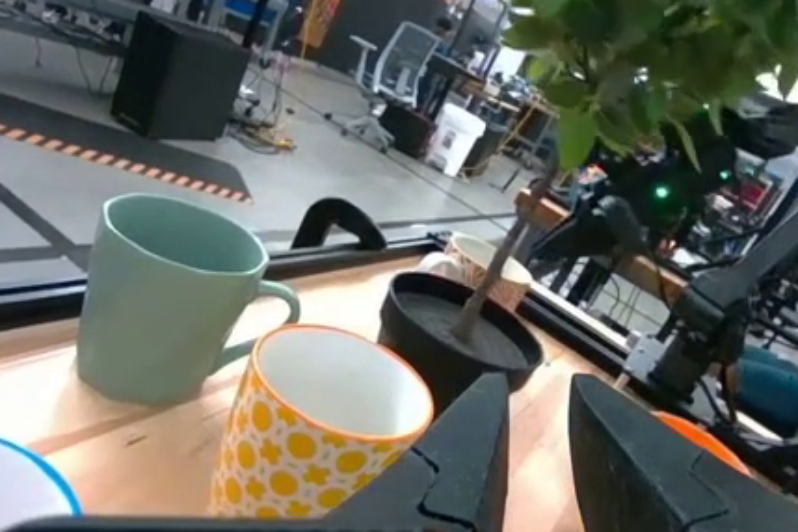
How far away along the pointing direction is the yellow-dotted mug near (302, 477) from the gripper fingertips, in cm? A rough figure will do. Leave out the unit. 11
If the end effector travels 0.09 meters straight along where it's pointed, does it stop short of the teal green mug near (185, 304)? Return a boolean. True
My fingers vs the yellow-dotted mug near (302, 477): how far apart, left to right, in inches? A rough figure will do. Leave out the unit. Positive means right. -3
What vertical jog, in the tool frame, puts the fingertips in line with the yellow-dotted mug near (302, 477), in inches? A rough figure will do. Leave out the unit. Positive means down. 4
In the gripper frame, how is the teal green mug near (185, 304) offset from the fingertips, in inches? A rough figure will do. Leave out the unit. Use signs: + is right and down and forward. (-7, 2, 8)
